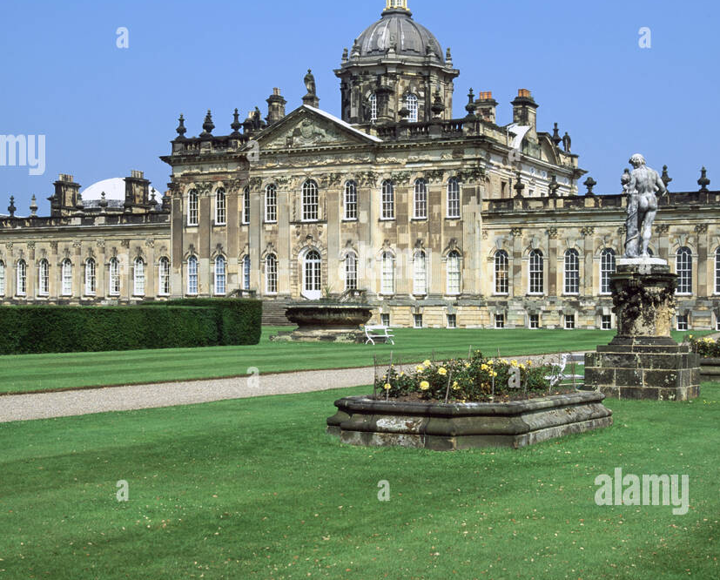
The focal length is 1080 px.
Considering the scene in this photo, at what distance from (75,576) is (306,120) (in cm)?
6405

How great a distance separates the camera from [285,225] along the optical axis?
7127cm

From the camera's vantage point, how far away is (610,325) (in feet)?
197

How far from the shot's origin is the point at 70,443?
13.0 meters

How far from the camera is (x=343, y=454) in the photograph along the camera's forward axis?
39.7 feet

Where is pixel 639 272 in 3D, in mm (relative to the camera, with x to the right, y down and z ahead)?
(4927, -316, 18851)

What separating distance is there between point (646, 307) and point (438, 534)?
11518 mm

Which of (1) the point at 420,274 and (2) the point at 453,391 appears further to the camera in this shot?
(1) the point at 420,274

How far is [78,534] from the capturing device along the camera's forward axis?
8.28 metres

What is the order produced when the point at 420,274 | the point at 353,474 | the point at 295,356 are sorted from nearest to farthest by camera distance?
1. the point at 353,474
2. the point at 295,356
3. the point at 420,274

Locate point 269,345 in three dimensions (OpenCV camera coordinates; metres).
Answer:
(-3.50, 2.14, 41.66)

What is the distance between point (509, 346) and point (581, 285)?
25258 mm

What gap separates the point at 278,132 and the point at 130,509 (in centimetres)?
6357

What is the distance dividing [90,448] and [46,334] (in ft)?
80.8

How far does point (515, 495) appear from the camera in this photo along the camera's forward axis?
989 cm

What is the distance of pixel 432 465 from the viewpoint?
1140 cm

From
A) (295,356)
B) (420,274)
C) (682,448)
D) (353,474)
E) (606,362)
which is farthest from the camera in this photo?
(420,274)

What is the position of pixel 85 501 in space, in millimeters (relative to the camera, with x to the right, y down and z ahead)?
(-2409, 1855, 9477)

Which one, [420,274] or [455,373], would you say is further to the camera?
[420,274]

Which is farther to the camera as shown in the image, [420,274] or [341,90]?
[341,90]

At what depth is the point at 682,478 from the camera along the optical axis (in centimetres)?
1071

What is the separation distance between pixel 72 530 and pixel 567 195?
63.3m

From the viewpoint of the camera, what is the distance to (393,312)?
6727 centimetres
